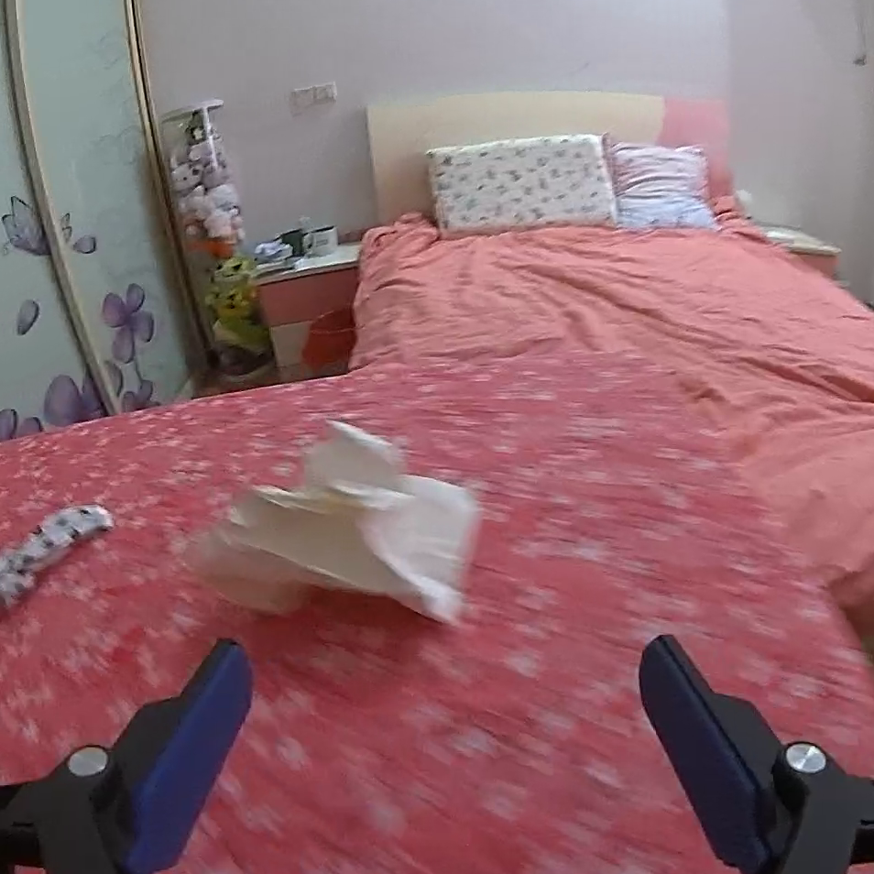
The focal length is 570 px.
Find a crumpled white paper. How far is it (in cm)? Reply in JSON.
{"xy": [351, 535], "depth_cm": 20.8}
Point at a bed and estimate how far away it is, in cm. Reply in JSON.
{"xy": [681, 333], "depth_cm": 108.1}
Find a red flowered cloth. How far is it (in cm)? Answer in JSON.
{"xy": [452, 819], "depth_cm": 16.3}
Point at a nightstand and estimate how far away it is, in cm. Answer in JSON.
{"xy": [305, 297], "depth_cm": 191.1}
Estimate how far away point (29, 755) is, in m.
0.18
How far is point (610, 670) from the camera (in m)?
0.20
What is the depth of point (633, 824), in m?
0.15
